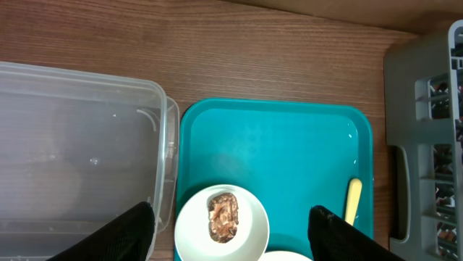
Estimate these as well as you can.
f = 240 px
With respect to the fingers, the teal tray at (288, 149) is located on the right.
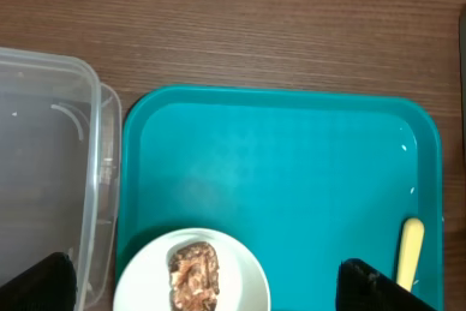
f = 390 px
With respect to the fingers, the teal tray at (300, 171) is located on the right.
